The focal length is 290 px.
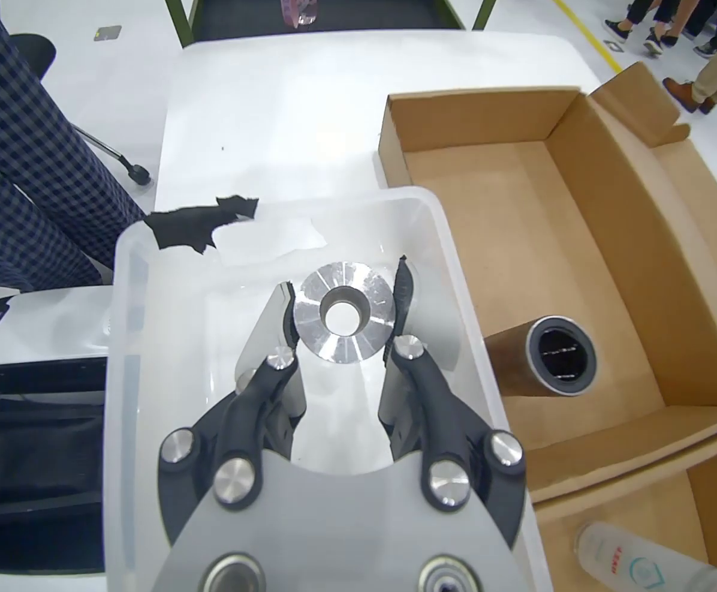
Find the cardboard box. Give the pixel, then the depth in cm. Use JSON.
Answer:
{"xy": [508, 207], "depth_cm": 29.2}

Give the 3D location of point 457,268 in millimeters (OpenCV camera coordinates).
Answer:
(56, -16, 166)

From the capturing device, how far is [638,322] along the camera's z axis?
0.835 ft

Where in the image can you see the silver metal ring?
(313, 315)

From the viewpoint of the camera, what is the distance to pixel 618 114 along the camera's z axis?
0.29m

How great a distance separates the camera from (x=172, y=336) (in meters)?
0.21

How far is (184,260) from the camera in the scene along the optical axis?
0.648ft

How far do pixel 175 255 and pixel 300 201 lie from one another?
9.5 centimetres

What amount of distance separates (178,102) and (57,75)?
1.57m

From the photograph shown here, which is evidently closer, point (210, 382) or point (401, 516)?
point (401, 516)

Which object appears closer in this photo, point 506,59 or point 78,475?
point 506,59

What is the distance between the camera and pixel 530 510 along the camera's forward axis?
12.8 cm

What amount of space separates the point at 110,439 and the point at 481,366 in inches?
7.21

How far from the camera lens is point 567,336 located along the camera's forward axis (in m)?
0.19

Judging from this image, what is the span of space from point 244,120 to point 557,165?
363 millimetres

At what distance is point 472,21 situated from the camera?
1.39 meters

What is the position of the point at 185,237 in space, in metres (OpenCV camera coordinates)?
(-0.111, -0.037, 0.175)

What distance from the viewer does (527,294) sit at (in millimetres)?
264
